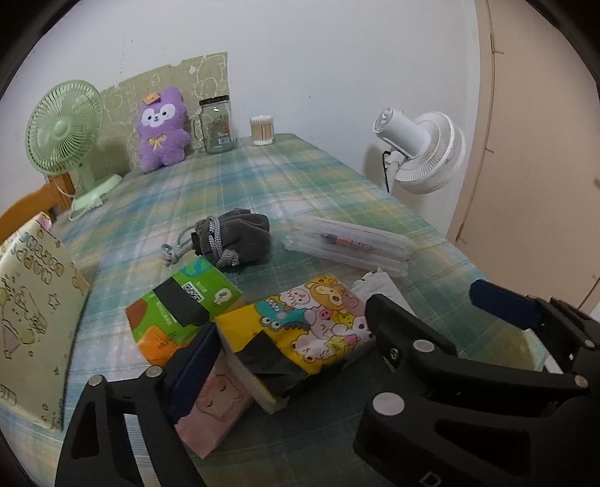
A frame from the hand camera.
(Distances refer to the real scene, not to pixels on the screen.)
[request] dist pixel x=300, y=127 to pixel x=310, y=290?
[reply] 64.5 centimeters
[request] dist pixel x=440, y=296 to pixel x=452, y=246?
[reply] 7.3 centimeters
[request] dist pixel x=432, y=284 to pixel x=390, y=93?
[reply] 76.9 centimeters
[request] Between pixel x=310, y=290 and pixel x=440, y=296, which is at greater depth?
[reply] pixel x=440, y=296
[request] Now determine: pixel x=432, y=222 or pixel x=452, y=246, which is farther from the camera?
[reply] pixel x=432, y=222
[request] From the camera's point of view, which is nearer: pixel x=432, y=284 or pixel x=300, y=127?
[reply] pixel x=432, y=284
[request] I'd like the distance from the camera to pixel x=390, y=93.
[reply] 59.6 centimeters
